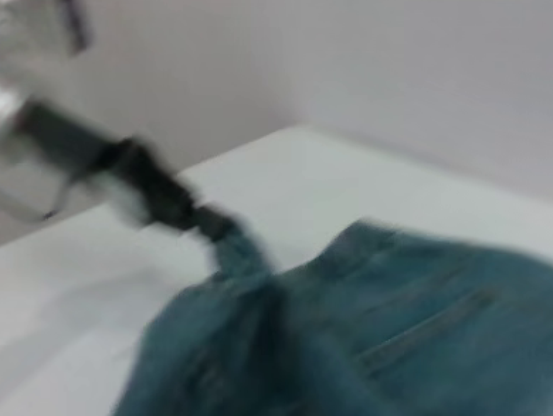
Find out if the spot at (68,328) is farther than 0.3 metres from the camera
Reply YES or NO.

YES.

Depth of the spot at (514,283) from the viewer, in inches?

23.1 inches.

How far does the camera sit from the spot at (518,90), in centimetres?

67.0 centimetres.

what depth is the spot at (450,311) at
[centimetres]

57.9 centimetres.

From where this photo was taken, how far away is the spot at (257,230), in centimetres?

77.4 centimetres.

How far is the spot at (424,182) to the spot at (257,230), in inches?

6.2 inches.

